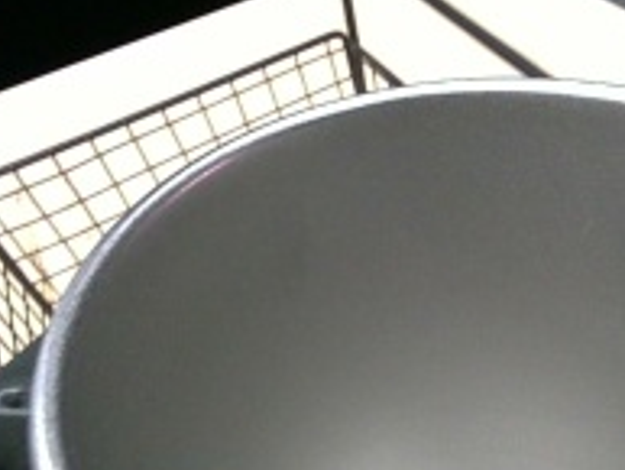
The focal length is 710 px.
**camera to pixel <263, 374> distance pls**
9.1 cm

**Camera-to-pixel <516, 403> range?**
10.4 cm

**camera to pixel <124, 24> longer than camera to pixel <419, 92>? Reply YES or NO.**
YES

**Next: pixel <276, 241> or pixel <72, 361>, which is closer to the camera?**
Pixel <72, 361>

